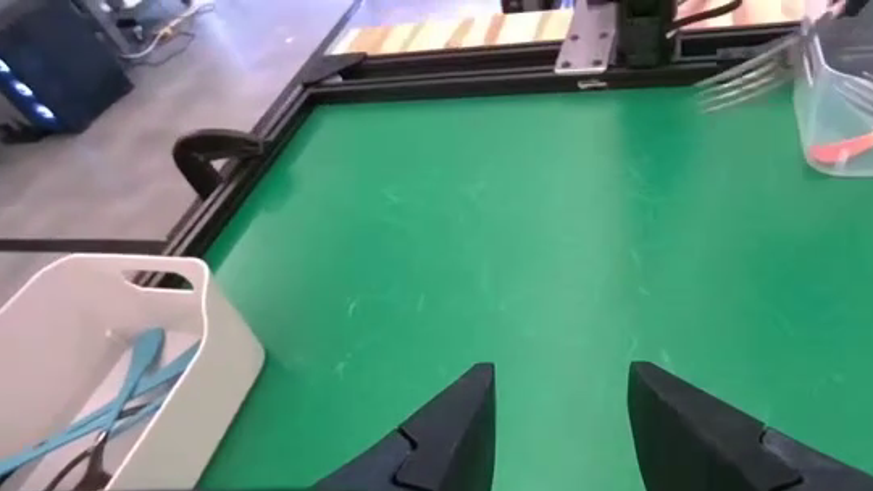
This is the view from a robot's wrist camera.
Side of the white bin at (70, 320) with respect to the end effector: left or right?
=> Left, as far as I can tell.
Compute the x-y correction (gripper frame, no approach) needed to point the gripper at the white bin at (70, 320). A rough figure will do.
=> It's 32 centimeters left and 8 centimeters down in the gripper's frame.
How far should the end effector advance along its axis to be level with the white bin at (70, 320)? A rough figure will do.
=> Estimated 23 centimeters.
